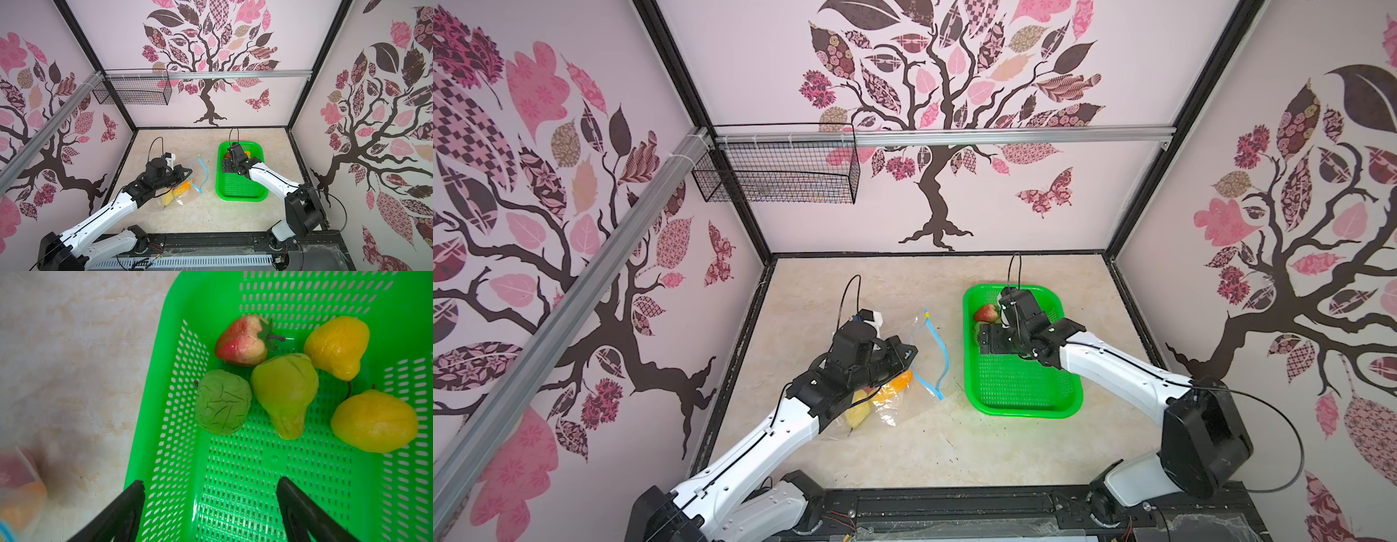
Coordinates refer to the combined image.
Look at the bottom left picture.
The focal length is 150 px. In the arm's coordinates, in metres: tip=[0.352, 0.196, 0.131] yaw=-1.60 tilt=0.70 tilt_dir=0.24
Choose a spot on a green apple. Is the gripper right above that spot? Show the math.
Green apple: at (222, 402)
Going straight down, the gripper lands at: (227, 457)
Gap right in the image ~ 0.004 m
Gap up in the image ~ 0.057 m
Image right, in the arm's axes = (cos(yaw), sin(yaw)) = (cos(-1.60), sin(-1.60)) = (-0.029, -1.000)
Image up, in the arm's axes = (-sin(yaw), cos(yaw)) = (1.000, -0.029)
Move = gap right * image right + gap up * image up = 0.004 * (-0.029, -1.000) + 0.057 * (1.000, -0.029) = (0.057, -0.006) m
New position = tip + move = (0.352, 0.196) + (0.057, -0.006) = (0.409, 0.190) m
Distance to move = sqrt(0.057**2 + (-0.006)**2) = 0.057 m
Lined up (within 0.02 m)? 0.057 >= 0.02, so no
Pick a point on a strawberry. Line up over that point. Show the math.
Strawberry: at (241, 340)
Going straight down, the gripper lands at: (227, 457)
Gap right in the image ~ 0.024 m
Gap up in the image ~ 0.125 m
Image right, in the arm's axes = (cos(yaw), sin(yaw)) = (cos(-1.60), sin(-1.60)) = (-0.029, -1.000)
Image up, in the arm's axes = (-sin(yaw), cos(yaw)) = (1.000, -0.029)
Move = gap right * image right + gap up * image up = 0.024 * (-0.029, -1.000) + 0.125 * (1.000, -0.029) = (0.124, -0.028) m
New position = tip + move = (0.352, 0.196) + (0.124, -0.028) = (0.476, 0.168) m
Distance to move = sqrt(0.124**2 + (-0.028)**2) = 0.127 m
Lined up to begin with (within 0.02 m)? 0.127 >= 0.02, so no
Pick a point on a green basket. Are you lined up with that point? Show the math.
Green basket: at (164, 348)
Going straight down, the gripper lands at: (227, 457)
Gap right in the image ~ -0.045 m
Gap up in the image ~ 0.102 m
Image right, in the arm's axes = (cos(yaw), sin(yaw)) = (cos(-1.60), sin(-1.60)) = (-0.029, -1.000)
Image up, in the arm's axes = (-sin(yaw), cos(yaw)) = (1.000, -0.029)
Move = gap right * image right + gap up * image up = -0.045 * (-0.029, -1.000) + 0.102 * (1.000, -0.029) = (0.103, 0.042) m
New position = tip + move = (0.352, 0.196) + (0.103, 0.042) = (0.455, 0.238) m
Distance to move = sqrt(0.103**2 + 0.042**2) = 0.111 m
Lined up (within 0.02 m)? 0.111 >= 0.02, so no
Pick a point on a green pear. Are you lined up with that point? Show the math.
Green pear: at (284, 393)
Going straight down, the gripper lands at: (227, 457)
Gap right in the image ~ 0.061 m
Gap up in the image ~ 0.064 m
Image right, in the arm's axes = (cos(yaw), sin(yaw)) = (cos(-1.60), sin(-1.60)) = (-0.029, -1.000)
Image up, in the arm's axes = (-sin(yaw), cos(yaw)) = (1.000, -0.029)
Move = gap right * image right + gap up * image up = 0.061 * (-0.029, -1.000) + 0.064 * (1.000, -0.029) = (0.062, -0.063) m
New position = tip + move = (0.352, 0.196) + (0.062, -0.063) = (0.414, 0.133) m
Distance to move = sqrt(0.062**2 + (-0.063)**2) = 0.088 m
Lined up (within 0.02 m)? 0.088 >= 0.02, so no
